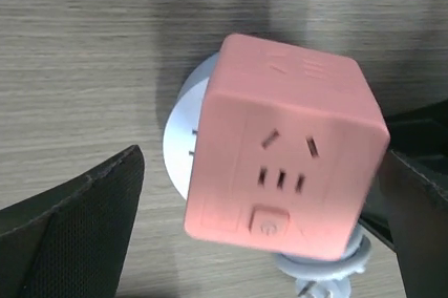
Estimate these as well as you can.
The breadth of the pink socket cube is about 58 mm.
Looking through the camera, the pink socket cube is about 127 mm away.
